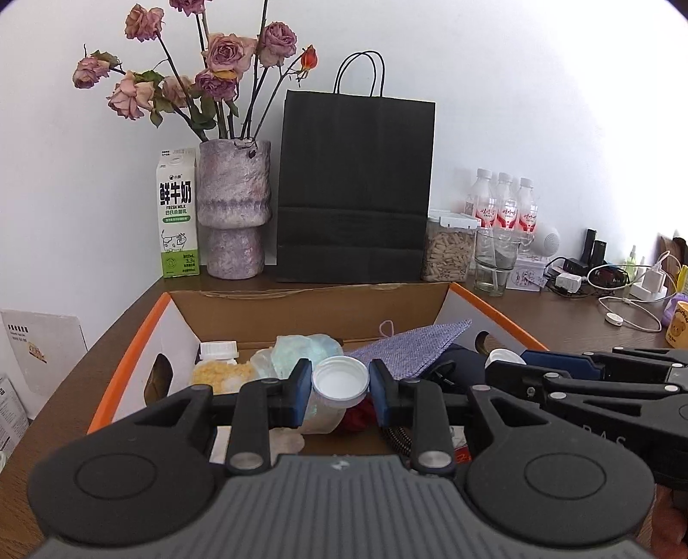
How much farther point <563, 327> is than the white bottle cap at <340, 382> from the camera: 30 cm.
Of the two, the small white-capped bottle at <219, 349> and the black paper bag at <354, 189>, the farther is the black paper bag.
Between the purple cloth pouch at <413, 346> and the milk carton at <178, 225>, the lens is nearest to the purple cloth pouch.
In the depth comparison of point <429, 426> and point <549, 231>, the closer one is point <429, 426>.
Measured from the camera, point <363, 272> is 56 cm away.
